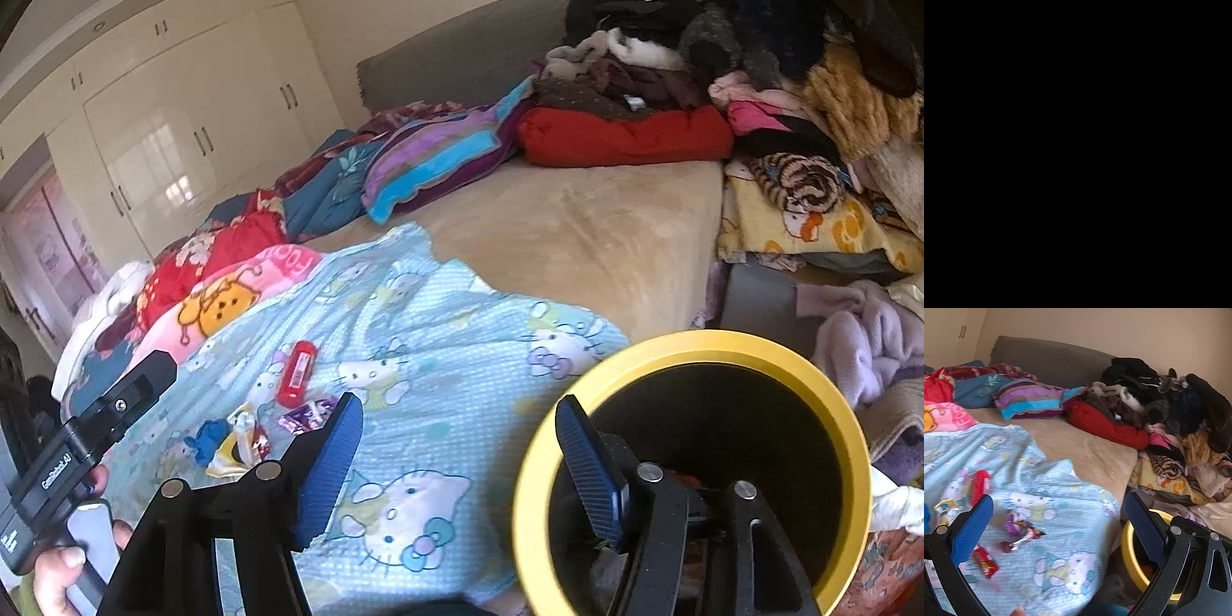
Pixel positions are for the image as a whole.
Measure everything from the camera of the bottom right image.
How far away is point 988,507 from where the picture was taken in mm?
93

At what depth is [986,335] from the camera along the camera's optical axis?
1.794 metres

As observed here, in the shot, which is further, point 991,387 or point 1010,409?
point 991,387

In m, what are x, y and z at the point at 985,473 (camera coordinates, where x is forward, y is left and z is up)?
(0.317, 0.202, -0.028)

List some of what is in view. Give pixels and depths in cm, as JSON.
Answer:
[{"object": "small red packet", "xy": [985, 564], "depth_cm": 17.2}, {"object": "light blue Hello Kitty blanket", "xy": [926, 463], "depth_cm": 26.6}, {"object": "purple foil wrapper", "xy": [1020, 530], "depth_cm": 25.0}, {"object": "red tube", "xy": [980, 486], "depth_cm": 28.0}, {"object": "grey headboard", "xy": [1052, 358], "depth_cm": 145.7}, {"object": "yellow-white wrapper", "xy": [945, 506], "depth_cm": 20.4}]

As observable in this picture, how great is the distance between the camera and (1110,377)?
1053 mm

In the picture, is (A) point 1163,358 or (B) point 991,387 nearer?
(B) point 991,387

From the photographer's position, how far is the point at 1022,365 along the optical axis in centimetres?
154.7

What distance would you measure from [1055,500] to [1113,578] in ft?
0.780

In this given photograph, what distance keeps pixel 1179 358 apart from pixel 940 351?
3249 mm

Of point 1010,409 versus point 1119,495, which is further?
point 1010,409

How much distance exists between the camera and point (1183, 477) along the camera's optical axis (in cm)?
85.9

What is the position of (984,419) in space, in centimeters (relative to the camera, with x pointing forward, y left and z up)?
(62.4, 41.4, 18.9)

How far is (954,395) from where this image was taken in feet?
1.723

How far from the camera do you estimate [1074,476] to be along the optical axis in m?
0.455

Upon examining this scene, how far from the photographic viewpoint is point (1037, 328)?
5.122ft

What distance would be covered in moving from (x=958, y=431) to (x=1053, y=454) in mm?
345

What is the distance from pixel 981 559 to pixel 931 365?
2.875m
